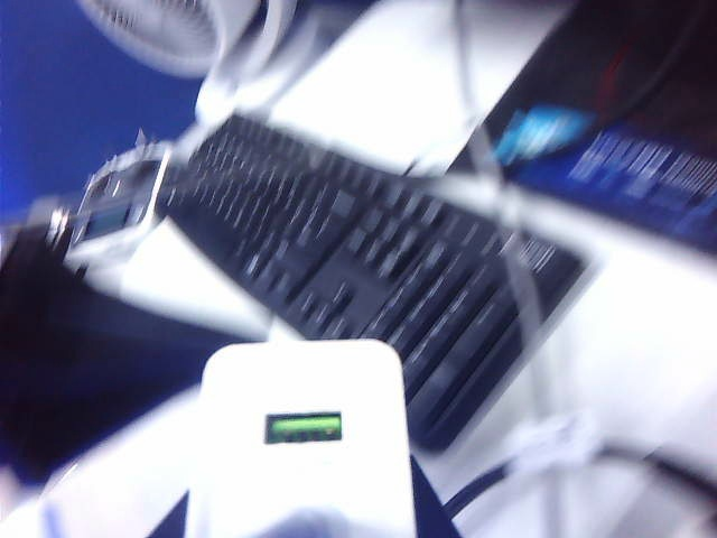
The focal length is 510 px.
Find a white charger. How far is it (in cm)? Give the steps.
Pixel: (303, 439)
Opposite edges: (197, 439), (407, 439)
Size in pixels = 407 - 197 = 210 px
Physical size: about 3.3 cm
Distance = focal length * physical size / size in pixels = 510 * 3.3 / 210 = 8.0 cm
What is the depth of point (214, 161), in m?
0.552
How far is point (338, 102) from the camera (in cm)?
54.3
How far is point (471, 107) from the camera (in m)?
0.434
